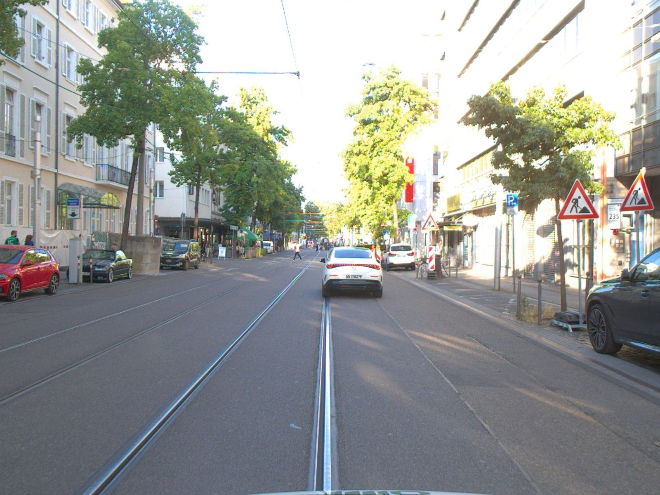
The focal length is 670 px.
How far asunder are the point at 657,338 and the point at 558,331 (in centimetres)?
376

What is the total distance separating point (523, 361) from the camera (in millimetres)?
9187

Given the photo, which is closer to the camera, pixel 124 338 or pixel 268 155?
pixel 124 338

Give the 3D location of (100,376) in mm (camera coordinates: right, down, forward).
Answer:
(-2652, 1424, 7764)

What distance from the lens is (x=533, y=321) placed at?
14.0m

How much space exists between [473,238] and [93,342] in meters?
34.5

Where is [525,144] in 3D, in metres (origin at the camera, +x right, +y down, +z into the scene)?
(4.12, -2.06, 13.95)

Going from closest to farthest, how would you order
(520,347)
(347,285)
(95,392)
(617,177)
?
(95,392)
(520,347)
(347,285)
(617,177)

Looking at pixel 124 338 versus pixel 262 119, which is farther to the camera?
pixel 262 119

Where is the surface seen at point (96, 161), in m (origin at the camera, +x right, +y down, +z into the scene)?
(-14.04, -4.96, 40.30)

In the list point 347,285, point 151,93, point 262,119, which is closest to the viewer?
point 347,285

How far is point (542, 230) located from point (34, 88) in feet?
80.2

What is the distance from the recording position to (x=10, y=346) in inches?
392

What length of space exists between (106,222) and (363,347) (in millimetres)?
35435

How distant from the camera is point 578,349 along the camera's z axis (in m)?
10.6

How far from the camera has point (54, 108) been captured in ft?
112

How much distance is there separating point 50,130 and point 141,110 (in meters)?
6.36

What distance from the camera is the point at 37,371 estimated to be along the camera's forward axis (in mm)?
8027

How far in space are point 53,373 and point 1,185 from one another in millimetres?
23734

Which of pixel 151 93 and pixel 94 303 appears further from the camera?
pixel 151 93

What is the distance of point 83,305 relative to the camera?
16.4m

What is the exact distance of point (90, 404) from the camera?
6.40 meters

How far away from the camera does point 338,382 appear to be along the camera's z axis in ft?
24.4
